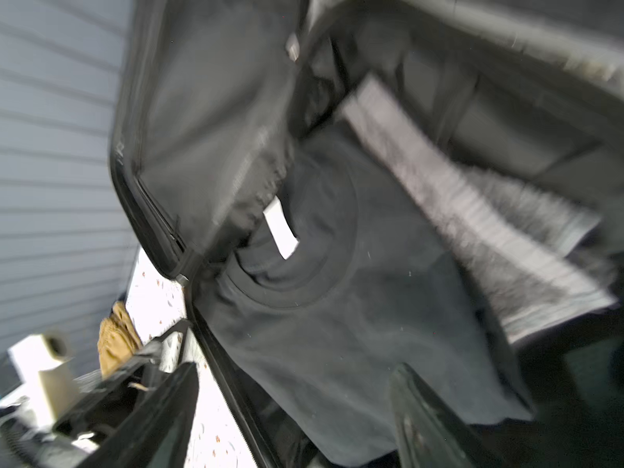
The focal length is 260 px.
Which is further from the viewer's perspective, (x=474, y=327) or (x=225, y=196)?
(x=225, y=196)

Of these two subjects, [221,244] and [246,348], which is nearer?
[246,348]

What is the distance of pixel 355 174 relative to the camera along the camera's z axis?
0.699ft

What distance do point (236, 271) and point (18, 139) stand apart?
1.455 feet

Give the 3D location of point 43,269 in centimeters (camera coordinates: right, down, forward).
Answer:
(-59.4, 7.3, 54.0)

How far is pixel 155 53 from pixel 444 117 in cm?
43.7

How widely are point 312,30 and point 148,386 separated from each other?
31.5 centimetres

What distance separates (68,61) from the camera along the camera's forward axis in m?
0.382

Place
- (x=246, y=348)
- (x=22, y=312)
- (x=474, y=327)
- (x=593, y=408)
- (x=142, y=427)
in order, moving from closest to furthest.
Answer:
(x=142, y=427) → (x=474, y=327) → (x=593, y=408) → (x=246, y=348) → (x=22, y=312)

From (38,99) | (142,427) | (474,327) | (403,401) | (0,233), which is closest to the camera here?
(142,427)

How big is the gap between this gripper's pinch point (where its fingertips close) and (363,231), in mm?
140

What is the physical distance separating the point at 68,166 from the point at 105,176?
2.50 inches

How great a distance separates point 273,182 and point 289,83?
9.7 cm

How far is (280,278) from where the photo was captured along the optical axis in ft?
0.884

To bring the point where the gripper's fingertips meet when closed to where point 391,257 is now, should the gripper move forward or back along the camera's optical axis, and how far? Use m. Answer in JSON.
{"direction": "forward", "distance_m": 0.110}

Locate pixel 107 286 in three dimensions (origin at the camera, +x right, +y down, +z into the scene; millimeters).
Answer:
(-567, 135, 690)

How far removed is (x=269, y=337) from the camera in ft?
0.898

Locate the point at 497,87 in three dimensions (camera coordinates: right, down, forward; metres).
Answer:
(0.112, -0.083, 0.166)

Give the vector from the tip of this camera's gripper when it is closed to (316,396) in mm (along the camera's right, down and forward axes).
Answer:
(11, 99, 163)

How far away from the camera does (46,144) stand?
1.380 feet

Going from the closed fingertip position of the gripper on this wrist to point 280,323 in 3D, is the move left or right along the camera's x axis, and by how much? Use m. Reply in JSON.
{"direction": "left", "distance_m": 0.026}

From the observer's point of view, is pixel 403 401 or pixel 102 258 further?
pixel 102 258

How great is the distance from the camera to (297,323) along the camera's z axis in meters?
0.265

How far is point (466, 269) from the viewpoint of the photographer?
18.2cm

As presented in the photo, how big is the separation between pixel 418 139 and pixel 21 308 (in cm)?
85.1

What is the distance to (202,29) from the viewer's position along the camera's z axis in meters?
0.312

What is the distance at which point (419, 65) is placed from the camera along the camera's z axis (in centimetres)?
19.2
